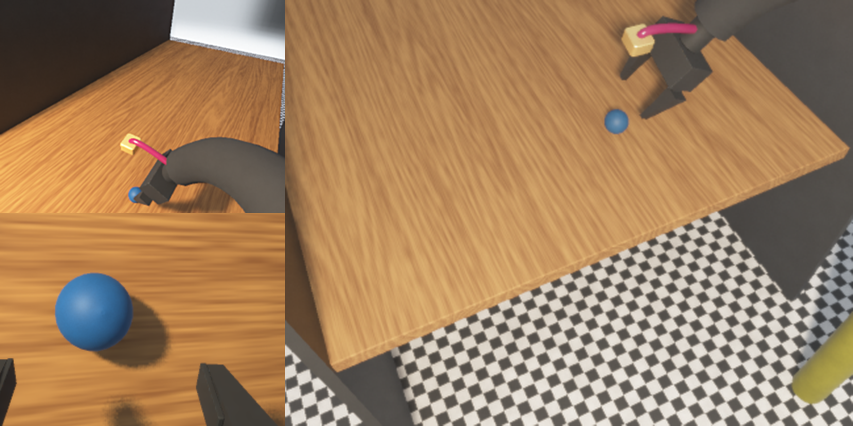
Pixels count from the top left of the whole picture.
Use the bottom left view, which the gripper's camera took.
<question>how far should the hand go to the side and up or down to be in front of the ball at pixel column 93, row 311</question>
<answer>left: 0.007 meters and up: 0.004 meters</answer>
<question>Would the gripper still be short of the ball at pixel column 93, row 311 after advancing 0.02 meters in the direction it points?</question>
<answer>yes</answer>
